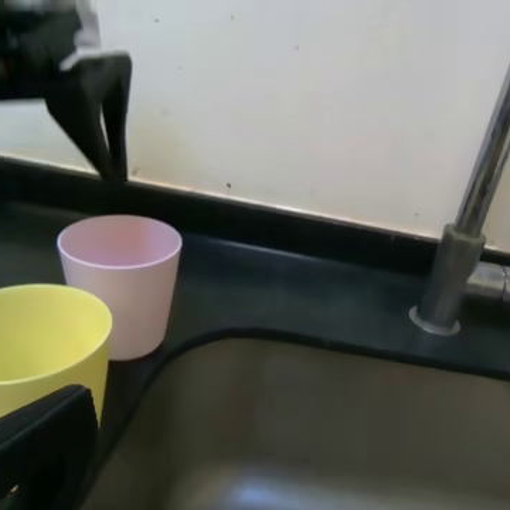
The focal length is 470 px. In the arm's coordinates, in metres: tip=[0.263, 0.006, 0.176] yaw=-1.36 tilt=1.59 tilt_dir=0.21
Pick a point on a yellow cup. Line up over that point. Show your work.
Yellow cup: pixel (14, 344)
Going straight down, the gripper lands: below the image
Offset right in the image ≈ -0.156 m
Offset up in the image ≈ 0.126 m
Image right, in the arm's axes = (cos(yaw), sin(yaw)) = (cos(-1.36), sin(-1.36)) = (0.209, -0.978)
Image up, in the arm's axes = (-sin(yaw), cos(yaw)) = (0.978, 0.209)
Move = offset right × image right + offset up × image up = -0.156 × (0.209, -0.978) + 0.126 × (0.978, 0.209) = (0.091, 0.179) m
Target = tip + move = (0.263, 0.006) + (0.091, 0.179) = (0.354, 0.185) m
Distance to move = √(0.091² + 0.179²) = 0.201 m
Lined up already (within 0.02 m)? 0.201 ≥ 0.02, so no
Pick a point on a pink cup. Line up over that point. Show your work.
Pink cup: pixel (118, 248)
Going straight down, the gripper lands: below the image
Offset right in the image ≈ -0.137 m
Offset up in the image ≈ 0.223 m
Image right, in the arm's axes = (cos(yaw), sin(yaw)) = (cos(-1.36), sin(-1.36)) = (0.209, -0.978)
Image up, in the arm's axes = (-sin(yaw), cos(yaw)) = (0.978, 0.209)
Move = offset right × image right + offset up × image up = -0.137 × (0.209, -0.978) + 0.223 × (0.978, 0.209) = (0.189, 0.181) m
Target = tip + move = (0.263, 0.006) + (0.189, 0.181) = (0.452, 0.187) m
Distance to move = √(0.189² + 0.181²) = 0.262 m
Lined up already (within 0.02 m)? 0.262 ≥ 0.02, so no
